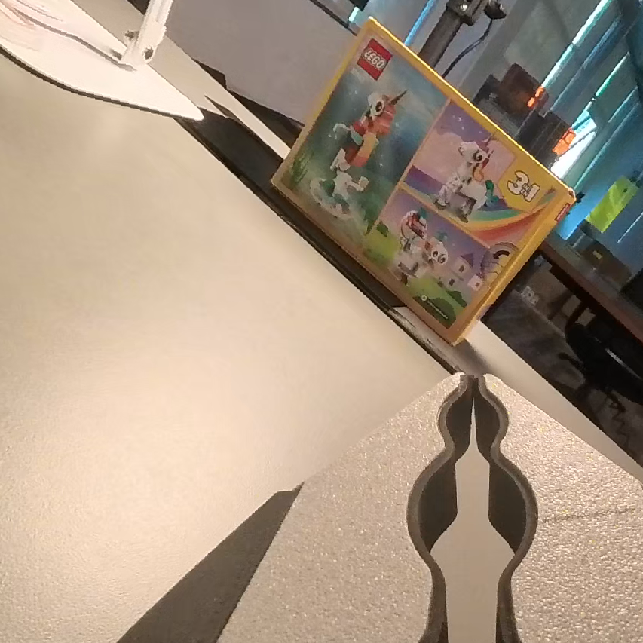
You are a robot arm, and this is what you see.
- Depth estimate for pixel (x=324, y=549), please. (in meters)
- 0.084 meters.
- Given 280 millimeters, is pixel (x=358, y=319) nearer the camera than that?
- No.
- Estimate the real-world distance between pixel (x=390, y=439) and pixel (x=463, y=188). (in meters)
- 0.379 meters.
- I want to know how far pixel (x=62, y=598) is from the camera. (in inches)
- 6.1 inches.
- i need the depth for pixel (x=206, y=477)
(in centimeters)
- 21.2 centimeters.
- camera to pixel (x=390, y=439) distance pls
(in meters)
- 0.107 meters.
